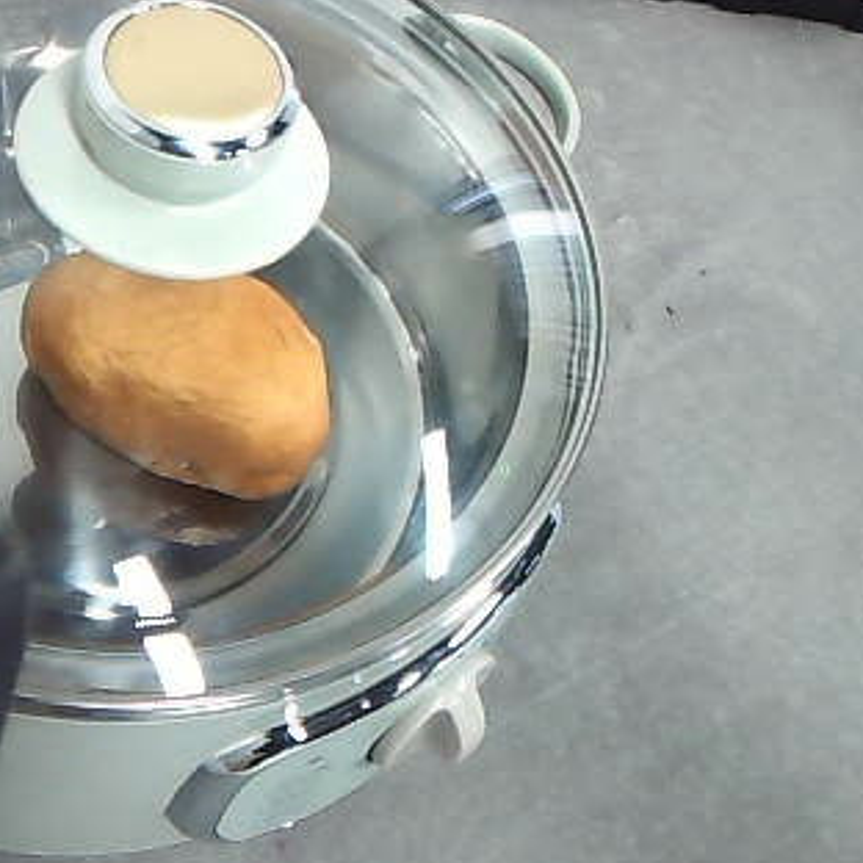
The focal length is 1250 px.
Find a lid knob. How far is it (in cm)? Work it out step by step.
Position in the image: (195, 98)
Edges: (87, 50), (277, 258)
Size in pixels = sqrt((277 - 87)^2 + (258 - 50)^2) = 282 px
Actual size ≈ 6.1 cm
Distance from the camera = focal length * actual size / size in pixels = 1250 * 6.1 / 282 = 27.0 cm
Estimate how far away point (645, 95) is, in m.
0.62
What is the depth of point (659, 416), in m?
0.51
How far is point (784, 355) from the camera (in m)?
0.55
